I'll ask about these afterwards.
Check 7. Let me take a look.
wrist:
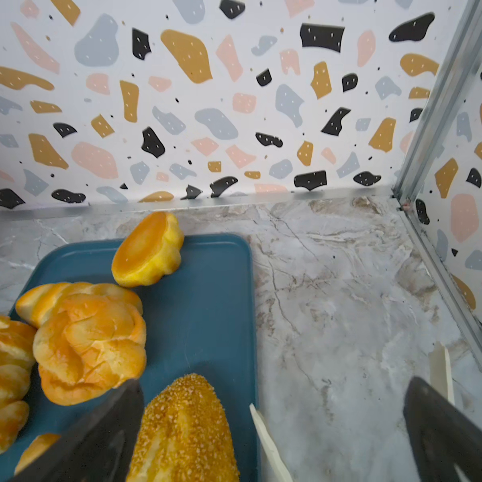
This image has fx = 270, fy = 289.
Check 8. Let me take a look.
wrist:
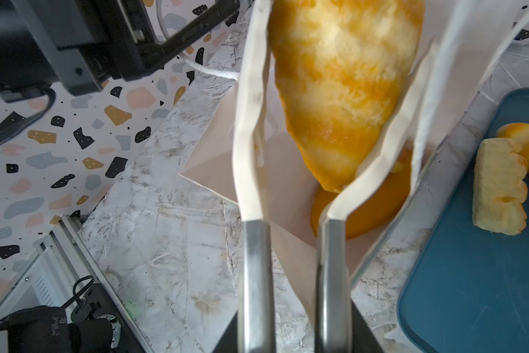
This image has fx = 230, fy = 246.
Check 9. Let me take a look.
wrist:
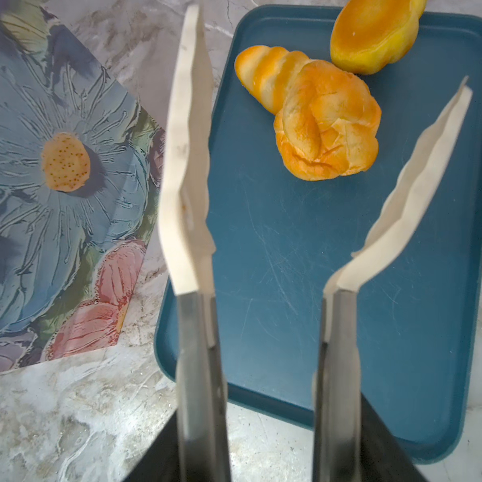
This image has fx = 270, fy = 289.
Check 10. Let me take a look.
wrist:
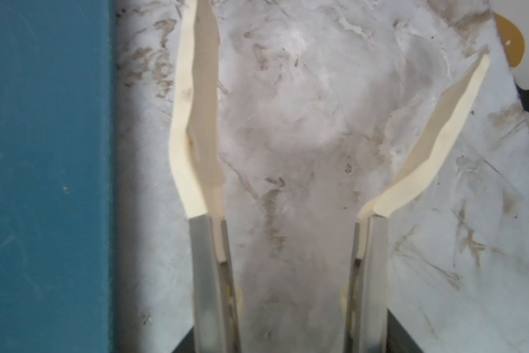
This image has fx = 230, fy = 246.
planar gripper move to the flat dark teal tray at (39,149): 4.4 inches left; 2.0 inches up
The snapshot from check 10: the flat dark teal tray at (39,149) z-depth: 4.0 inches
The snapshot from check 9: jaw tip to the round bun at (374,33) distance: 10.7 inches
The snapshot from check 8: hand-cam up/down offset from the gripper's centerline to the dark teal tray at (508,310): 6.6 inches down
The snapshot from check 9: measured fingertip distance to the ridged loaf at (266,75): 10.0 inches
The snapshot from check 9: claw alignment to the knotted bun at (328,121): 1.8 inches right; 2.7 inches up
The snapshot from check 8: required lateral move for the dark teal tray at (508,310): right
